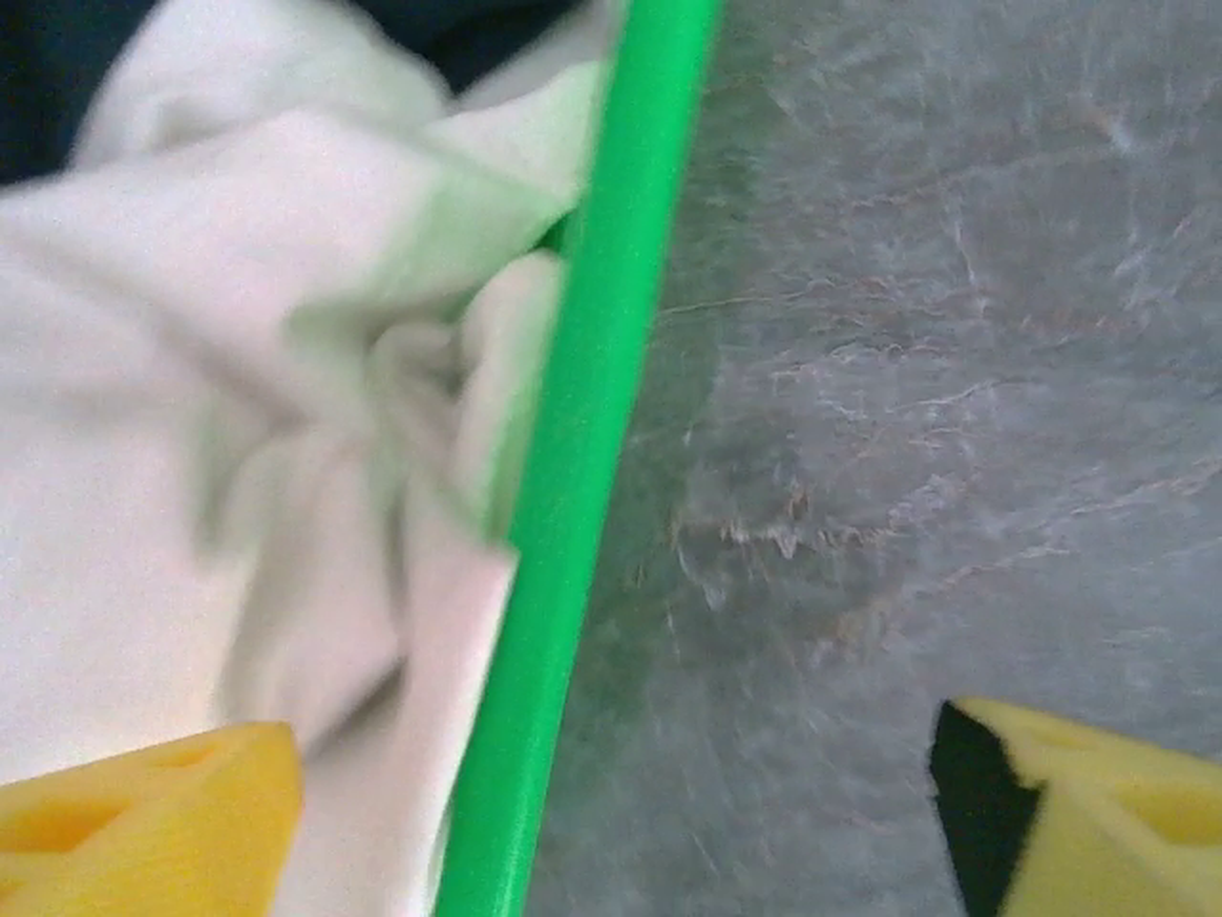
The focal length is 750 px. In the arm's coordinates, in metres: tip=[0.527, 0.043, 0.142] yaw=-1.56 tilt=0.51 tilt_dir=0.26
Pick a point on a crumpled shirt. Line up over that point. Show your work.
Crumpled shirt: pixel (231, 440)
Where the gripper would land: (675, 598)
Gap right in the picture ≈ -0.083 m
Gap up in the picture ≈ 0.043 m
Picture right, in the arm's axes = (cos(yaw), sin(yaw)) = (cos(-1.56), sin(-1.56)) = (0.011, -1.000)
Picture up, in the arm's axes = (-sin(yaw), cos(yaw)) = (1.000, 0.011)
Move = gap right * picture right + gap up * picture up = -0.083 * (0.011, -1.000) + 0.043 * (1.000, 0.011) = (0.042, 0.083) m
Goal = tip + move = (0.527, 0.043) + (0.042, 0.083) = (0.569, 0.126) m
Distance to move = sqrt(0.042^2 + 0.083^2) = 0.093 m
Lined up to begin with (within 0.02 m)? 0.093 >= 0.02, so no
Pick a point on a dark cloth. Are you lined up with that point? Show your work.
Dark cloth: pixel (58, 58)
Where the gripper would land: (675, 598)
Gap right in the picture ≈ -0.148 m
Gap up in the picture ≈ 0.143 m
Picture right, in the arm's axes = (cos(yaw), sin(yaw)) = (cos(-1.56), sin(-1.56)) = (0.011, -1.000)
Picture up, in the arm's axes = (-sin(yaw), cos(yaw)) = (1.000, 0.011)
Move = gap right * picture right + gap up * picture up = -0.148 * (0.011, -1.000) + 0.143 * (1.000, 0.011) = (0.141, 0.150) m
Goal = tip + move = (0.527, 0.043) + (0.141, 0.150) = (0.668, 0.193) m
Distance to move = sqrt(0.141^2 + 0.150^2) = 0.206 m
Lined up (within 0.02 m)? 0.206 >= 0.02, so no
